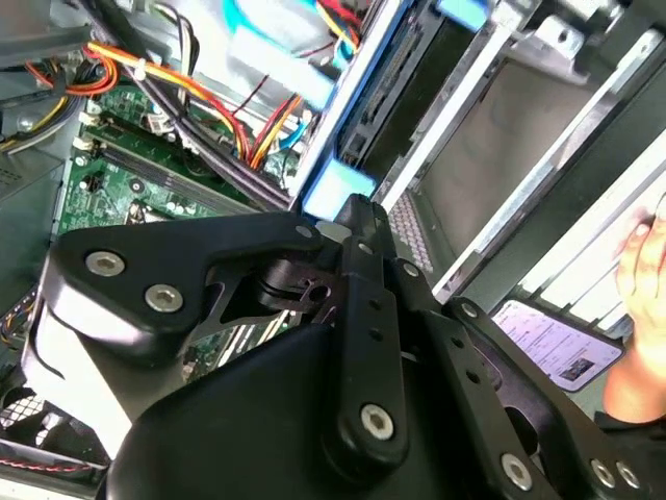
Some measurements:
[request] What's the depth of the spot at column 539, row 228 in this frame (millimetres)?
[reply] 166 millimetres
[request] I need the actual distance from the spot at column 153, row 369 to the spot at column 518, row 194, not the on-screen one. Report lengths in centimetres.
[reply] 14.8 centimetres
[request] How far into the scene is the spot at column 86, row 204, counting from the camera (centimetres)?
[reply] 34.0 centimetres
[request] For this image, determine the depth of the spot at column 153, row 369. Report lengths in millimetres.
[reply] 72 millimetres
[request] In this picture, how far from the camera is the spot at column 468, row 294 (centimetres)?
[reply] 18.4 centimetres
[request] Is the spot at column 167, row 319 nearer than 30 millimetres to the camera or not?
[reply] no
